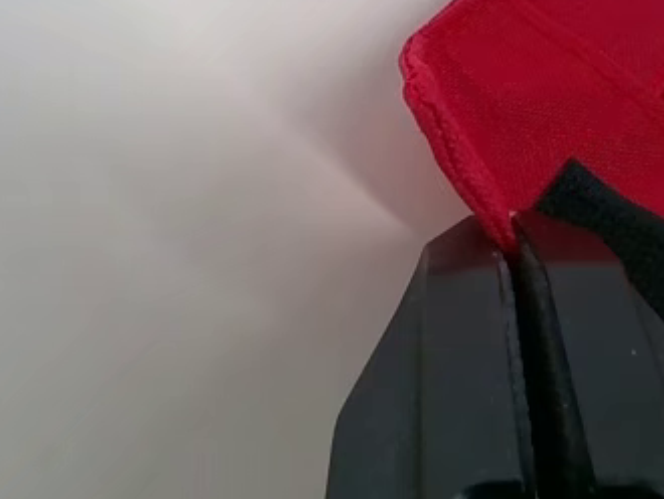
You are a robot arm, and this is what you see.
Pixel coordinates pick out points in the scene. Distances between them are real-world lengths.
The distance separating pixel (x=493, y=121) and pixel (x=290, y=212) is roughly 3 cm.
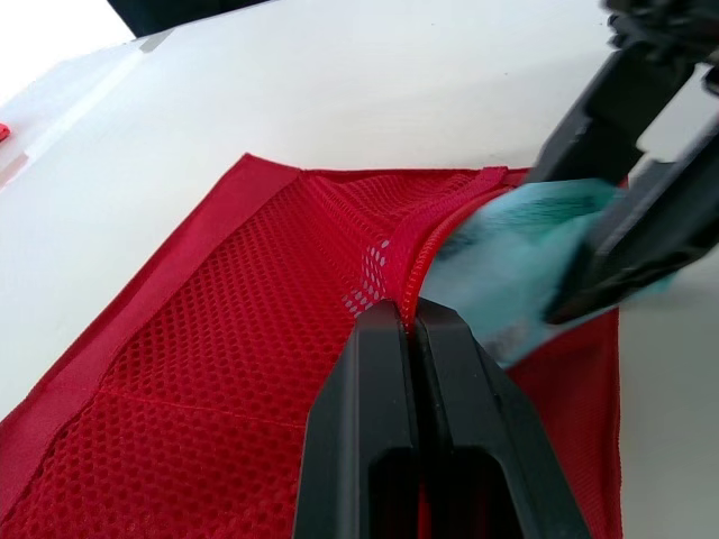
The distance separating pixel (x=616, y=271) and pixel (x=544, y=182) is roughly 4 cm.
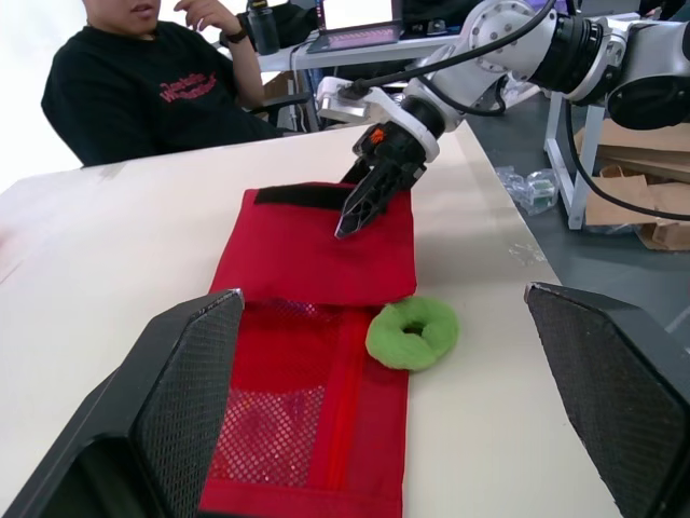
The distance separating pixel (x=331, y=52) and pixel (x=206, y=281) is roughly 108 cm.
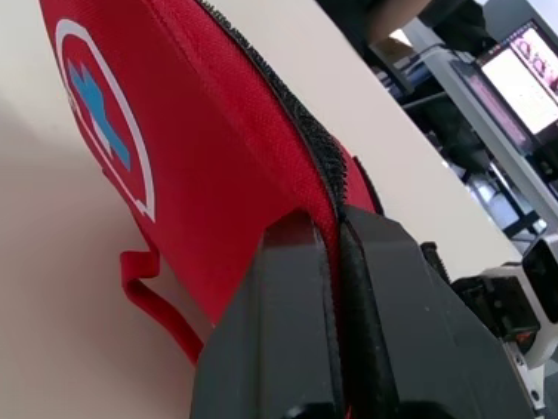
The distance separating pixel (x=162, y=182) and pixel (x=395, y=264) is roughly 8 cm.
